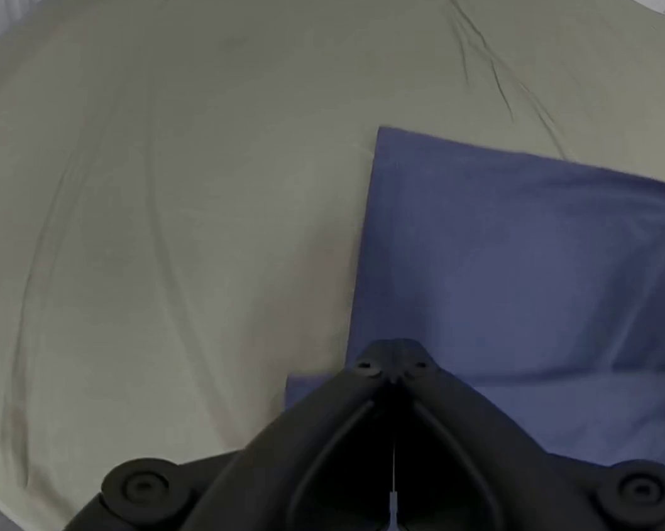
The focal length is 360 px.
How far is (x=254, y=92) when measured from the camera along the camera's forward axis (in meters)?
0.262

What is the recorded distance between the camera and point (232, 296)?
0.669 ft

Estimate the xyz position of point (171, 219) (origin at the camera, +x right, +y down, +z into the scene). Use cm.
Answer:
(-10.7, -2.6, 22.2)

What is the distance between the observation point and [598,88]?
26.7cm

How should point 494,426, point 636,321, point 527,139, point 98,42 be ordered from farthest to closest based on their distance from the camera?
point 98,42, point 527,139, point 636,321, point 494,426

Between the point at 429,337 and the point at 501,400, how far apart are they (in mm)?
54

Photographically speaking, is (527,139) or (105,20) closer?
(527,139)

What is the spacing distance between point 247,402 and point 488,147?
23.3 cm

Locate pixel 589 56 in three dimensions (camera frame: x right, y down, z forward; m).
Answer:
(0.300, -0.237, 0.291)

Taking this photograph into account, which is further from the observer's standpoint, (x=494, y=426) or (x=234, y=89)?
(x=234, y=89)

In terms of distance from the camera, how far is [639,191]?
0.707ft

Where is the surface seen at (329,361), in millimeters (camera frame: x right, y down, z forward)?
(-3, 51, 190)

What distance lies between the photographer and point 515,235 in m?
0.209

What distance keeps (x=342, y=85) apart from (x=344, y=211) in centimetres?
11.8

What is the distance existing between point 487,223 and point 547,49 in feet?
0.857

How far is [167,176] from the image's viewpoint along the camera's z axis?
0.771 feet

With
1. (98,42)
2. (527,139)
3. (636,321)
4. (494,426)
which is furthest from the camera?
(98,42)

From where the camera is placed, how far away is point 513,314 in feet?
0.629

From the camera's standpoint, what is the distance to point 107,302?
8.01 inches

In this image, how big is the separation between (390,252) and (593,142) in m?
0.212

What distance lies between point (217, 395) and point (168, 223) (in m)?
0.111

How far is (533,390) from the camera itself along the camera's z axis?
0.572ft

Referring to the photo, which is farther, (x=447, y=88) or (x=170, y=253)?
(x=447, y=88)
